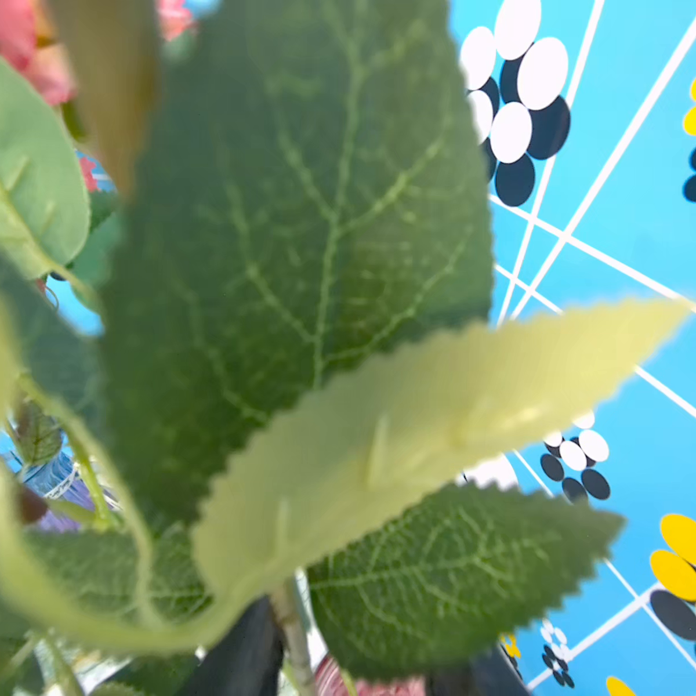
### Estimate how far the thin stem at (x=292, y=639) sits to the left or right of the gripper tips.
Left: 1.0 centimetres

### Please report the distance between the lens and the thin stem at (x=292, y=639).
7.8 centimetres

